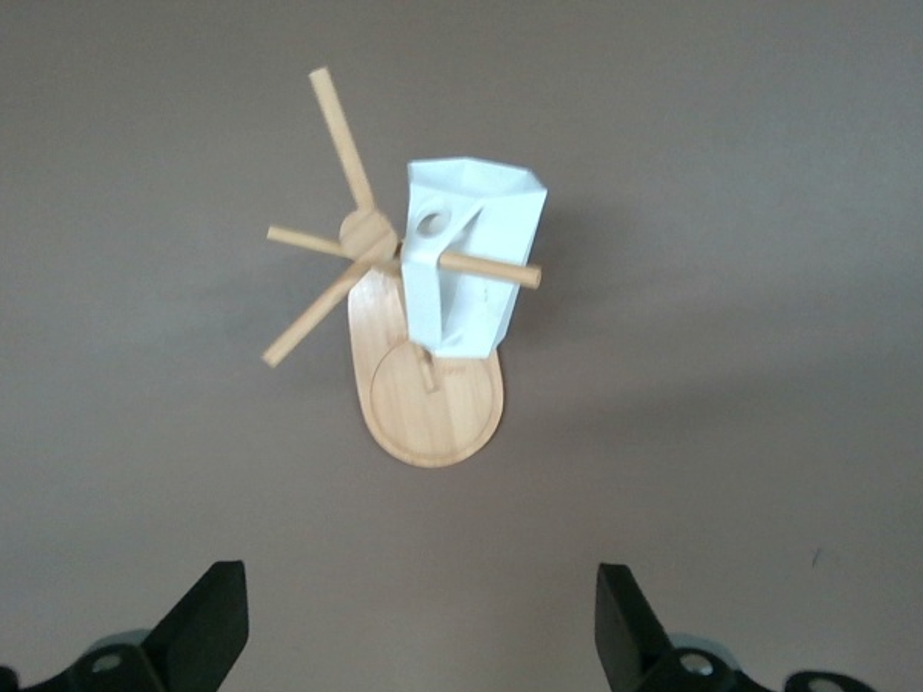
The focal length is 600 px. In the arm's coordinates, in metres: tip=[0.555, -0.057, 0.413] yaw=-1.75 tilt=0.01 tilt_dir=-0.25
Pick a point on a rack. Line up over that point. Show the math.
Rack: at (431, 418)
Where the gripper would land: (448, 408)
Gap right in the image ≈ -0.017 m
Gap up in the image ≈ -0.008 m
Image right, in the arm's axes = (cos(yaw), sin(yaw)) = (cos(-1.75), sin(-1.75)) = (-0.178, -0.984)
Image up, in the arm's axes = (-sin(yaw), cos(yaw)) = (0.984, -0.178)
Move = gap right × image right + gap up × image up = -0.017 × (-0.178, -0.984) + (-0.008) × (0.984, -0.178) = (-0.005, 0.018) m
New position = tip + move = (0.555, -0.057) + (-0.005, 0.018) = (0.550, -0.039) m
Distance to move = √((-0.005)² + 0.018²) = 0.019 m
Already lined up (within 0.02 m)? 0.019 < 0.02, so yes
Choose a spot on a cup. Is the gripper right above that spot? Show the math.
Cup: at (495, 223)
Where the gripper would land: (448, 408)
Gap right in the image ≈ 0.032 m
Gap up in the image ≈ 0.132 m
Image right, in the arm's axes = (cos(yaw), sin(yaw)) = (cos(-1.75), sin(-1.75)) = (-0.178, -0.984)
Image up, in the arm's axes = (-sin(yaw), cos(yaw)) = (0.984, -0.178)
Move = gap right × image right + gap up × image up = 0.032 × (-0.178, -0.984) + 0.132 × (0.984, -0.178) = (0.124, -0.055) m
New position = tip + move = (0.555, -0.057) + (0.124, -0.055) = (0.679, -0.112) m
Distance to move = √(0.124² + (-0.055)²) = 0.136 m
Lined up (within 0.02 m)? 0.136 ≥ 0.02, so no
